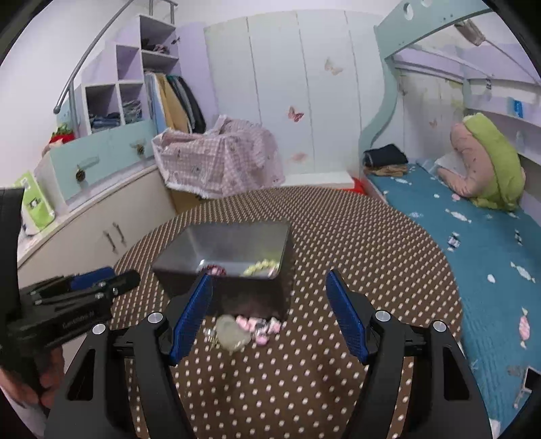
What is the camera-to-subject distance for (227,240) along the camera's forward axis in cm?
27.6

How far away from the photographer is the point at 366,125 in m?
1.408

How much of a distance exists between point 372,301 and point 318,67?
1.697 m

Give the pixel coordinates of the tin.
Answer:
(233, 270)

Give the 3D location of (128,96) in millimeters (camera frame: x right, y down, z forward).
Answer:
(-879, -820, 923)

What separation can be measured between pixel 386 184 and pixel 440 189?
40.5cm

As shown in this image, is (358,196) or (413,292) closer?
(413,292)

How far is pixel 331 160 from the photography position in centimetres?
162.2

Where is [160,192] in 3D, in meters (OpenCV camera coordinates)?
(-0.616, -0.188, 1.089)

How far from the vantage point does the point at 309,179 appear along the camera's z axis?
155.5cm

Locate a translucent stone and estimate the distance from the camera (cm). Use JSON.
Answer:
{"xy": [232, 336], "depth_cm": 18.1}

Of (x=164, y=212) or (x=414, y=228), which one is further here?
(x=164, y=212)

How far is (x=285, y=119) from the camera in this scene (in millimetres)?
1517

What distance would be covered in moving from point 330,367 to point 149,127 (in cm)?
140.9

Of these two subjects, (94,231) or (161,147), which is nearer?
(94,231)

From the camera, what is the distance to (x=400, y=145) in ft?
4.596

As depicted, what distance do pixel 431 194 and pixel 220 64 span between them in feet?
6.004

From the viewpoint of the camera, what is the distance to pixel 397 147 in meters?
1.416

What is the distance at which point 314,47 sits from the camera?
115.7 centimetres
